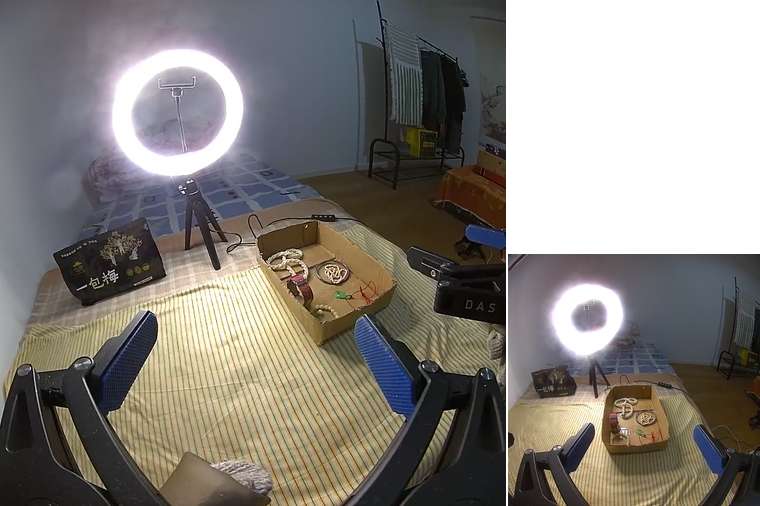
Input: whats closer to the camera the black snack bag at (552, 383) or the red-strapped watch at (614, 421)
Format: JSON
Output: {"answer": "red-strapped watch"}
Input: What's the length of the vector from the small tripod at (588, 320) to the black snack bag at (552, 383)? In centimeters, please. A rough figure will do. Format: JSON
Output: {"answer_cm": 34}
Input: does the small tripod at (588, 320) sit further than 21cm away from the lens
Format: JSON
Output: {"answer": true}
Input: Could you tell me how far apart the red-strapped watch at (614, 421) and the spot at (715, 448) really are? In centimeters, please. A rough figure will do. Format: JSON
Output: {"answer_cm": 29}
Input: How far is the striped yellow cloth at (623, 477) from where the picture was taken? In centimeters, please. A rough figure will do. Format: JSON
Output: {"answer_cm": 22}
Input: what is distance between the spot at (632, 466) and the striped yellow cloth at (623, 477)
In centimeters, please. A rough figure will do. Format: JSON
Output: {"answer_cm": 4}
Input: In terms of depth, which comes first from the camera: the spot at (739, 344) or the spot at (715, 448)? Format: JSON
Output: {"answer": "spot at (715, 448)"}
